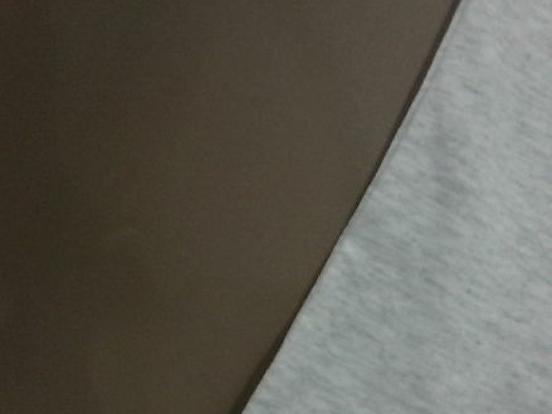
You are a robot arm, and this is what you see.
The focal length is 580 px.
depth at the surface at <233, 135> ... 0.16 m
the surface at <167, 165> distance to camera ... 0.16 m
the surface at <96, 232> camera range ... 0.15 m
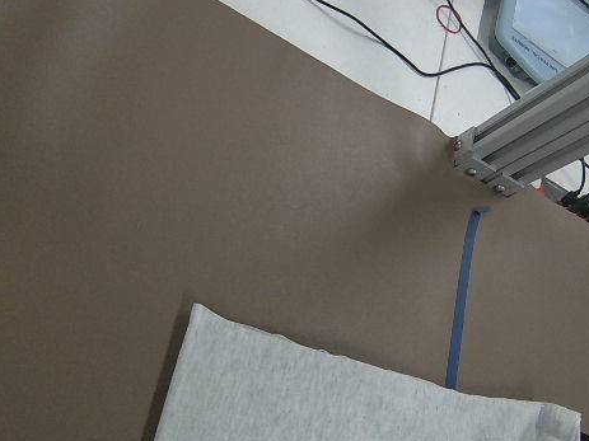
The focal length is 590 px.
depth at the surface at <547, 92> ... 0.42 m
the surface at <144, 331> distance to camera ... 0.34 m
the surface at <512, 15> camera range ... 0.76 m
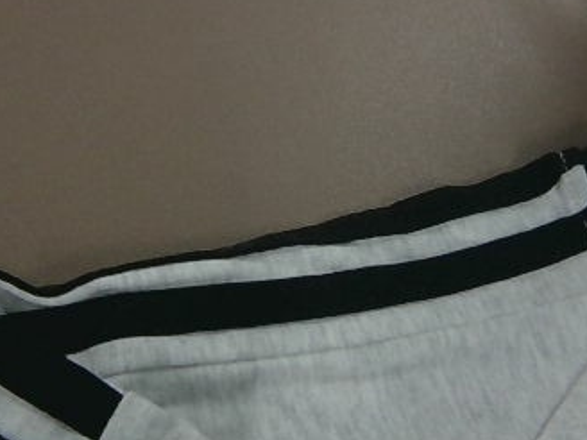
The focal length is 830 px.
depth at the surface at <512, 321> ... 0.24 m
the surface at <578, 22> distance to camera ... 0.29 m
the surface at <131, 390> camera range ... 0.20 m
